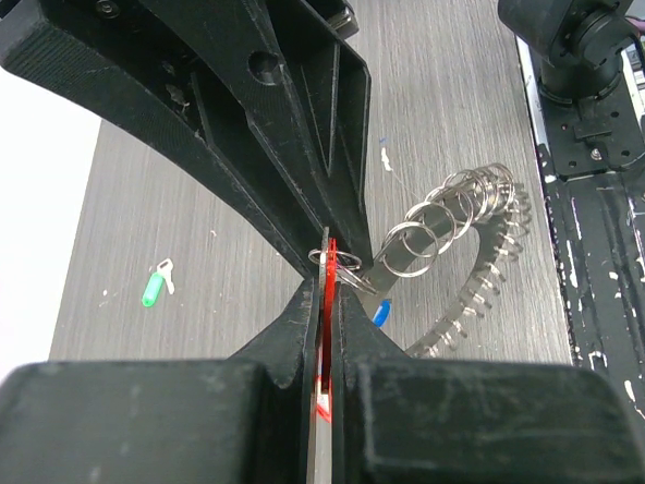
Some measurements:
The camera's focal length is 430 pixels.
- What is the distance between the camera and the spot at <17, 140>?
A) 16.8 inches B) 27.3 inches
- B
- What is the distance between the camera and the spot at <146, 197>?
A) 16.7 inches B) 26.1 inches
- B
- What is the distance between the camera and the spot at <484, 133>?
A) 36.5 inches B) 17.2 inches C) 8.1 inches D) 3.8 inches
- B
